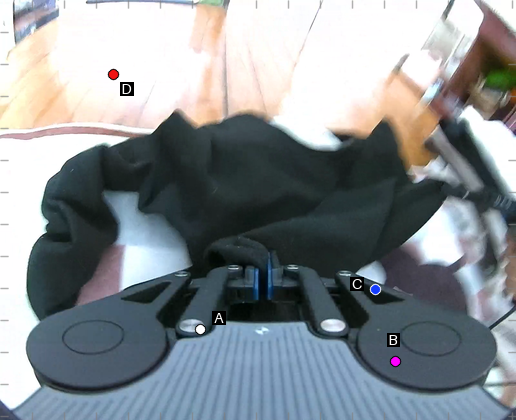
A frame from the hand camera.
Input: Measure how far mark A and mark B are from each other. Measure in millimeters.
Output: 56 mm
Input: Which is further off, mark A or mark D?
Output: mark D
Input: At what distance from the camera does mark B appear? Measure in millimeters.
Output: 47 mm
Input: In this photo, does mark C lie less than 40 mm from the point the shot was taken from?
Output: no
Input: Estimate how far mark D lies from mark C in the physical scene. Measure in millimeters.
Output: 539 mm
